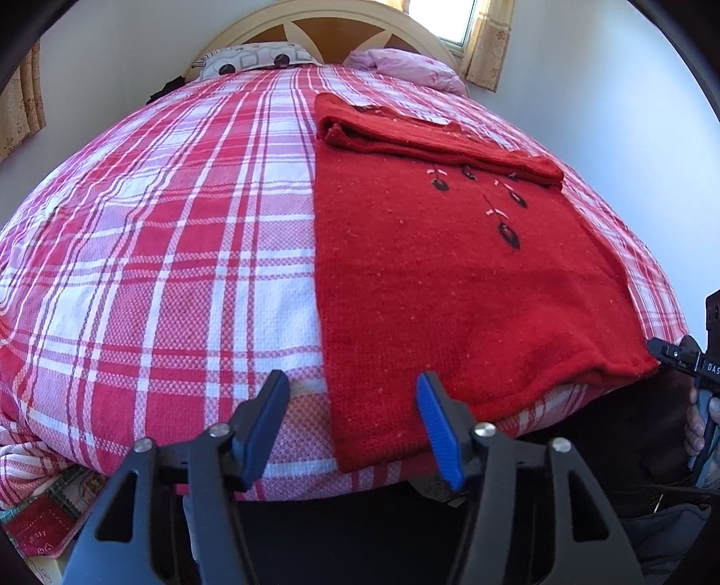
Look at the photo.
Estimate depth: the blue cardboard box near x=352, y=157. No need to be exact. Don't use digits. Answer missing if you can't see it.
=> missing
What's nearer the camera in this picture, the red knit sweater near x=432, y=251 or the spot at x=230, y=340? Answer missing if you can't see it.
=> the spot at x=230, y=340
The spot at x=303, y=308 — depth? No need to be exact. Don't use digits.
=> fourteen centimetres
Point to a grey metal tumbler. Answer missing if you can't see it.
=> missing
